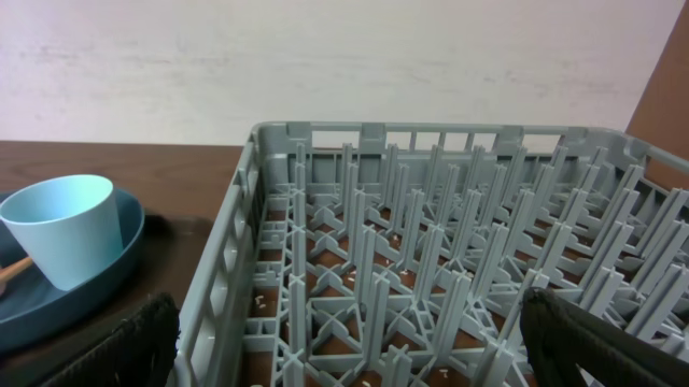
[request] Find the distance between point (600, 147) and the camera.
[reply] ~443 mm
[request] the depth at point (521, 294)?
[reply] ~296 mm
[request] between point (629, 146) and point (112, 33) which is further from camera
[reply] point (112, 33)
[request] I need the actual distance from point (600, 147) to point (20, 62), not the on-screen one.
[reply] ~833 mm
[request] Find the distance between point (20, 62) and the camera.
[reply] ~526 mm
